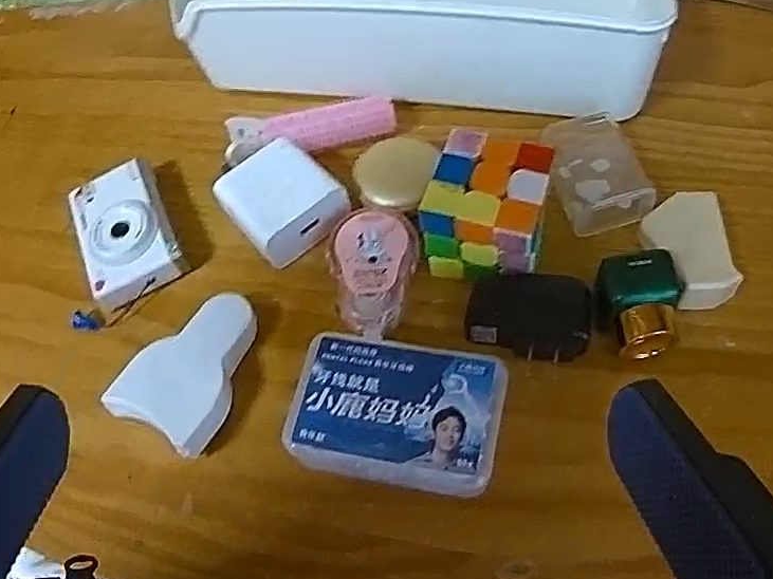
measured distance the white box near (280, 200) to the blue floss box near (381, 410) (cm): 13.0
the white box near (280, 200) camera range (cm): 34.5
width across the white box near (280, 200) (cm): 5.4
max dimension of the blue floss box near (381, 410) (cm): 8.7
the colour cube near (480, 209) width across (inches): 2.2
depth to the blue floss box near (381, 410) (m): 0.262
